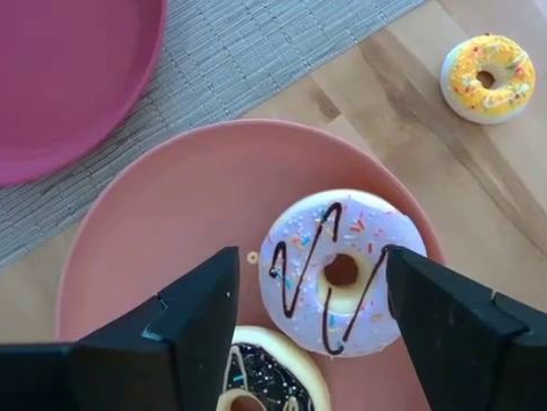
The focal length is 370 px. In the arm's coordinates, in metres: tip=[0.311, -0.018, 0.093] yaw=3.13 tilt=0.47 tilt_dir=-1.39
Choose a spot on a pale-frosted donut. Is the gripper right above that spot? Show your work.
Pale-frosted donut: pixel (334, 274)
Going straight down, the gripper lands at: (324, 259)
Gap right in the image ~ 0.004 m
Gap up in the image ~ -0.007 m
Image right, in the arm's axes = (cos(yaw), sin(yaw)) = (cos(3.13), sin(3.13)) = (-1.000, 0.012)
Image up, in the arm's axes = (-sin(yaw), cos(yaw)) = (-0.012, -1.000)
Move = gap right * image right + gap up * image up = 0.004 * (-1.000, 0.012) + (-0.007) * (-0.012, -1.000) = (-0.004, 0.007) m
Target = tip + move = (0.311, -0.018) + (-0.004, 0.007) = (0.307, -0.011) m
Length of the move = sqrt((-0.004)**2 + 0.007**2) = 0.008 m
Lined up (within 0.02 m)? 0.008 < 0.02, so yes
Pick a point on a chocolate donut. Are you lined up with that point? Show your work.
Chocolate donut: pixel (255, 389)
Going straight down, the gripper lands at: (324, 259)
Gap right in the image ~ -0.032 m
Gap up in the image ~ -0.060 m
Image right, in the arm's axes = (cos(yaw), sin(yaw)) = (cos(3.13), sin(3.13)) = (-1.000, 0.012)
Image up, in the arm's axes = (-sin(yaw), cos(yaw)) = (-0.012, -1.000)
Move = gap right * image right + gap up * image up = -0.032 * (-1.000, 0.012) + (-0.060) * (-0.012, -1.000) = (0.033, 0.060) m
Target = tip + move = (0.311, -0.018) + (0.033, 0.060) = (0.344, 0.042) m
Length of the move = sqrt(0.033**2 + 0.060**2) = 0.068 m
Lined up (within 0.02 m)? 0.068 >= 0.02, so no
